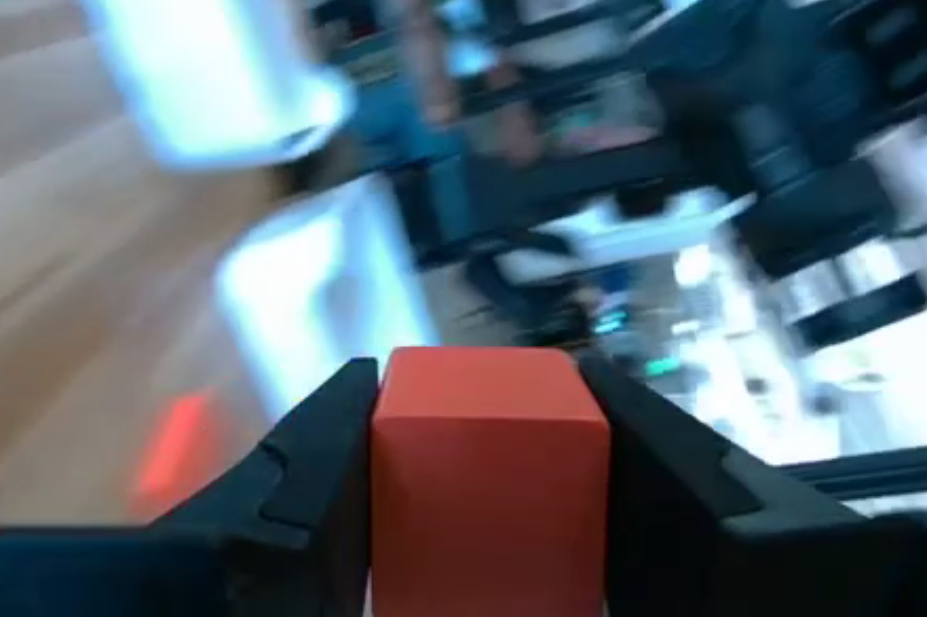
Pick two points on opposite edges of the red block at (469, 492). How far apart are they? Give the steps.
Actual size ~ 2.8 cm
Edges: (372, 492), (604, 492)
Size in the image = 604 - 372 = 232 px
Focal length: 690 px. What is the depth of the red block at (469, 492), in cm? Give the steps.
Depth = focal length * actual size / size in the image = 690 * 2.8 / 232 = 8.3 cm
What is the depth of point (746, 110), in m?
0.298
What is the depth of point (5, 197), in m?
0.295
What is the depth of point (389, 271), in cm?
56.8
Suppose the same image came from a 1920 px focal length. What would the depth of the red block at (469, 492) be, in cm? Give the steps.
Depth = focal length * actual size / size in the image = 1920 * 2.8 / 232 = 23.2 cm
